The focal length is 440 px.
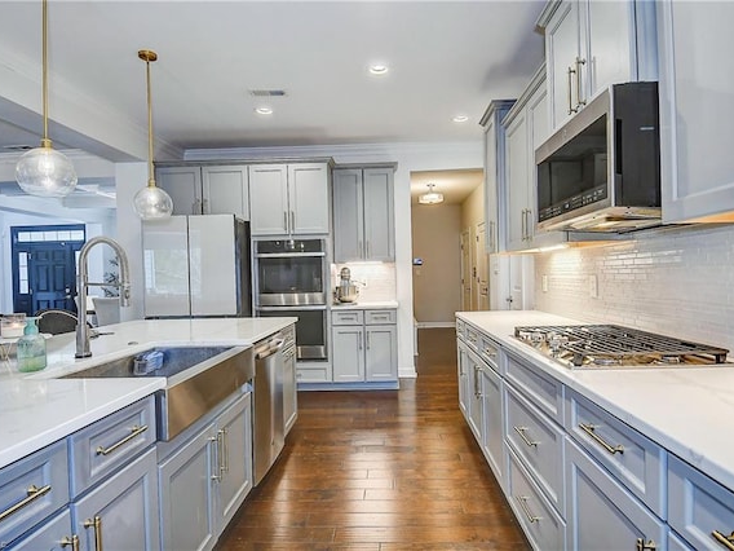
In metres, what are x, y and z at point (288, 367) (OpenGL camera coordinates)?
(-0.57, -0.67, -3.21)

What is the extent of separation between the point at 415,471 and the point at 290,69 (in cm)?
289

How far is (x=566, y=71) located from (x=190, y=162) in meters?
3.90

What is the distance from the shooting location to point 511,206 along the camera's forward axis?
317 centimetres

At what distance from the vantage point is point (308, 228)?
468cm

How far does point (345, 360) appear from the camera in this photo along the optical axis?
4.71 metres

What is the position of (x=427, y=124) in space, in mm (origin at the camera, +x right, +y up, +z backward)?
(616, 1541, -4507)

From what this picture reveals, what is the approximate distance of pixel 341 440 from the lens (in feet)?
10.9

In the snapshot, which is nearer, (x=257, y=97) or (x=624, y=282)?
(x=624, y=282)

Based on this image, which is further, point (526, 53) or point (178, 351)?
point (526, 53)

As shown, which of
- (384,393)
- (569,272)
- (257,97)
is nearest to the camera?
(569,272)

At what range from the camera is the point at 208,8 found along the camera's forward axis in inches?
96.1

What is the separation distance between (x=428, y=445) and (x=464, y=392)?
0.50 meters

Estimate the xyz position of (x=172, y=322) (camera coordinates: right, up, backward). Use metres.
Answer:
(-1.48, -0.36, -3.39)

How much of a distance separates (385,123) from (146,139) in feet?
8.05

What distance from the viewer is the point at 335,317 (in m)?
4.70

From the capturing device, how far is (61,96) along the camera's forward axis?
3.40 m

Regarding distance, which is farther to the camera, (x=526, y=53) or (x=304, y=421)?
(x=304, y=421)

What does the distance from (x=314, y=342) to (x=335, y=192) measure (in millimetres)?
1680

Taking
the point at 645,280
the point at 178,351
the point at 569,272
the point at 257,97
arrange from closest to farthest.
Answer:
the point at 645,280, the point at 178,351, the point at 569,272, the point at 257,97

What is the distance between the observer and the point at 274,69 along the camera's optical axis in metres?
3.22

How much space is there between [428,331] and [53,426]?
8234mm

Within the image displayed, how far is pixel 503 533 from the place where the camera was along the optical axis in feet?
6.89
